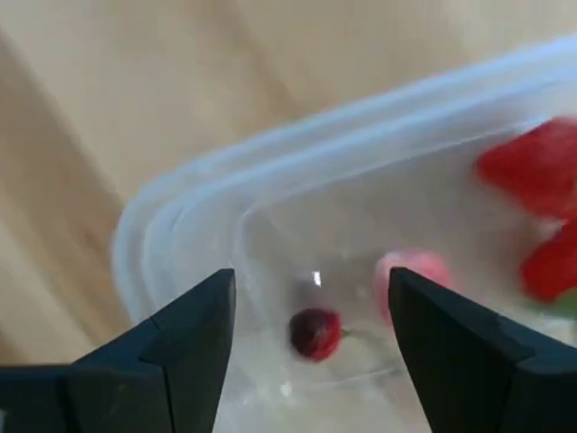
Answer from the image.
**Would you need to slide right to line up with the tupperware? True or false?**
True.

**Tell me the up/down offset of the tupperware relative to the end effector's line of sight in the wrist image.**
Up 1.8 centimetres.

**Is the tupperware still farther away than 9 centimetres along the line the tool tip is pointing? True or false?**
False.

